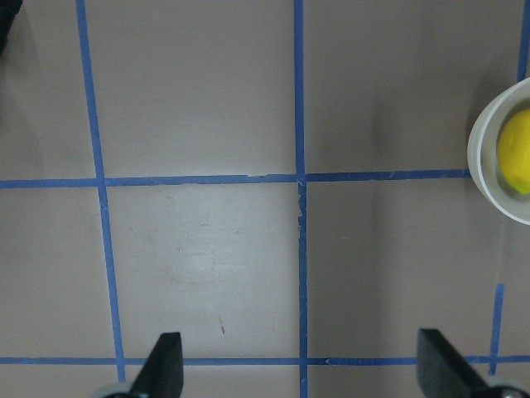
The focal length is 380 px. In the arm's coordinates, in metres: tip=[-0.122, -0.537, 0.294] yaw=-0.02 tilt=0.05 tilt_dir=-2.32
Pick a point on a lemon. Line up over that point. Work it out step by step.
Lemon: pixel (514, 140)
Spot straight below the gripper: (287, 211)
Gap right in the picture ≈ 0.230 m
Gap up in the picture ≈ 0.077 m
Picture right, in the arm's axes = (cos(yaw), sin(yaw)) = (cos(-0.02), sin(-0.02)) = (1.000, -0.020)
Picture up, in the arm's axes = (-sin(yaw), cos(yaw)) = (0.020, 1.000)
Move = gap right × picture right + gap up × picture up = 0.230 × (1.000, -0.020) + 0.077 × (0.020, 1.000) = (0.232, 0.072) m
Goal = tip + move = (-0.122, -0.537) + (0.232, 0.072) = (0.110, -0.465) m
Length of the move = √(0.232² + 0.072²) = 0.243 m
Lined up already (within 0.02 m)? 0.243 ≥ 0.02, so no
